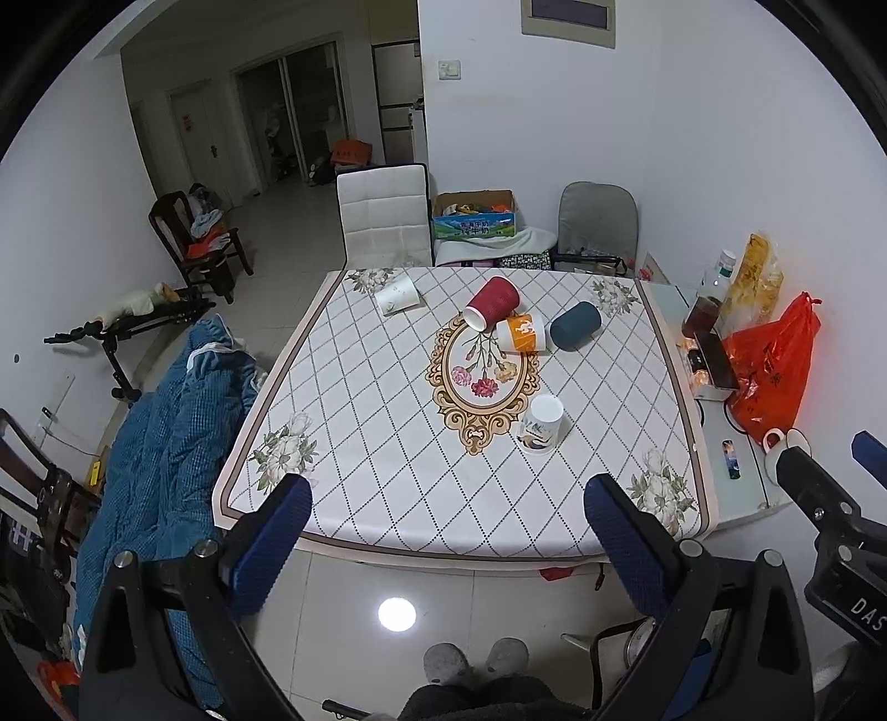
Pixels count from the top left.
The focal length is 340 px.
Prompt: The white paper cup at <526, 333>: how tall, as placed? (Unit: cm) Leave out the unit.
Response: 7.8

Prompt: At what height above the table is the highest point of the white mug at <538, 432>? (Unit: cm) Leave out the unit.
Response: 8.8

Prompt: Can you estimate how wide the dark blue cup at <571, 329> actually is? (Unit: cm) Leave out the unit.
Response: 7.2

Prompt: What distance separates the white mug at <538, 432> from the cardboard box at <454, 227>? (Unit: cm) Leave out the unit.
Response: 107.9

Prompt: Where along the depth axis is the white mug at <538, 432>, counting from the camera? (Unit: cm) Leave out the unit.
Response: 49.8

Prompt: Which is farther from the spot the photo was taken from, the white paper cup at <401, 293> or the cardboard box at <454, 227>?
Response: cardboard box

